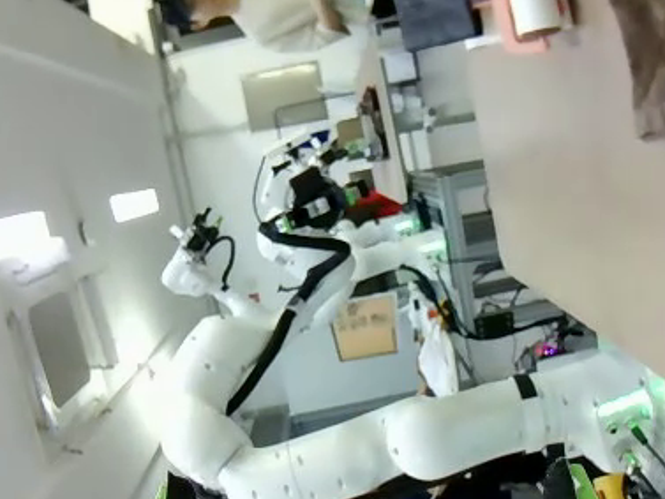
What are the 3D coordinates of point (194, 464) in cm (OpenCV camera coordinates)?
(-20.3, 31.2, 89.2)

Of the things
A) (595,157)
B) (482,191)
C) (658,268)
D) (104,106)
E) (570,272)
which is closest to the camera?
(658,268)

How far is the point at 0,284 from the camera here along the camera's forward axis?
8.371 ft

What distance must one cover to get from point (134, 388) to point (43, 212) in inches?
48.28

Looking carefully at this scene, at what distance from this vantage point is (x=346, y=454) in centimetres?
86.3

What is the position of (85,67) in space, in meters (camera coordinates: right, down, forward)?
(-1.649, -1.231, 3.997)

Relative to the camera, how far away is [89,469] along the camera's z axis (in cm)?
288.9

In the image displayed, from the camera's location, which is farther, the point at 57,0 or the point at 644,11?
the point at 57,0

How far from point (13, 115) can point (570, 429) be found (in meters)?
2.992

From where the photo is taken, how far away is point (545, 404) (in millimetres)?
857

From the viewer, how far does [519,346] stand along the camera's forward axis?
8.180 ft

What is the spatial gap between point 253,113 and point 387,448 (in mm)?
4746

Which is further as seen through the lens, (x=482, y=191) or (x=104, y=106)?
(x=104, y=106)

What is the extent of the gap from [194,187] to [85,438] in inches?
113.64

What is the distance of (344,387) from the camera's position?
5.278 m

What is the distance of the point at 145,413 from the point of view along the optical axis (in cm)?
374.5

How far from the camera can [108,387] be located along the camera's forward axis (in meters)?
3.359
